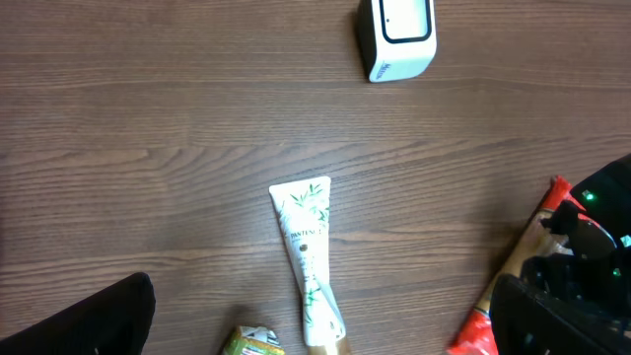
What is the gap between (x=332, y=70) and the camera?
0.454 meters

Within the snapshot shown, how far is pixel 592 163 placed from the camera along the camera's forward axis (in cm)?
51.7

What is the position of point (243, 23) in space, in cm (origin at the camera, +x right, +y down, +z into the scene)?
(-10.3, -21.4, 44.1)

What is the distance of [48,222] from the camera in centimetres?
34.9

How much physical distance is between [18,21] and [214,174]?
0.976ft

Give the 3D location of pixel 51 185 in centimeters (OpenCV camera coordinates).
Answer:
(-30.0, 0.9, 35.7)

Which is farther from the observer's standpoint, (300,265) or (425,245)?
(425,245)

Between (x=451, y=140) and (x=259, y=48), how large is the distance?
304 mm

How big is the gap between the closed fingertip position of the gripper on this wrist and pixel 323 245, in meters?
0.305

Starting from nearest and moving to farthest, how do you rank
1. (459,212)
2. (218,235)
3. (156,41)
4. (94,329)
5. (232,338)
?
(94,329) → (232,338) → (218,235) → (156,41) → (459,212)

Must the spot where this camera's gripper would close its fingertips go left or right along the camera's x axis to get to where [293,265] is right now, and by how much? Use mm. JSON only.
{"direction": "left", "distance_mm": 28}

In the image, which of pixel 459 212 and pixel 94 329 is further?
pixel 459 212

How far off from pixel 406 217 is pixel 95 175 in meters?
0.388

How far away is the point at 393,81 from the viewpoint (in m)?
0.470

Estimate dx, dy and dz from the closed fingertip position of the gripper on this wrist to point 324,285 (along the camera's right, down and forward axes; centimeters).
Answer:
(0.9, 9.2, 28.0)

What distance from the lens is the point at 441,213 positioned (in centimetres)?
44.6

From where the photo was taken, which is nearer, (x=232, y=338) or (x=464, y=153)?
(x=232, y=338)

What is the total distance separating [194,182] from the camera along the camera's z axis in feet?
1.273

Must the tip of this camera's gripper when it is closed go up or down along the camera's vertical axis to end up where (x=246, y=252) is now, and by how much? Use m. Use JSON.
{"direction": "down", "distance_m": 0.056}

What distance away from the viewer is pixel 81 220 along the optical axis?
1.168ft

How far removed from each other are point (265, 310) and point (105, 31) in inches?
15.78

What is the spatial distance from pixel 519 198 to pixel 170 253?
0.488 metres

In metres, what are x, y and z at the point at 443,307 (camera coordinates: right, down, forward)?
(0.166, 0.171, 0.421)

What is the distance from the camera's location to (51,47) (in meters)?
0.385

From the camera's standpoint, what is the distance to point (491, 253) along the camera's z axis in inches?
17.72

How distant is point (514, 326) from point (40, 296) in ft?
1.434

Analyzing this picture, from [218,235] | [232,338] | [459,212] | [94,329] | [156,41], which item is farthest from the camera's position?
[459,212]
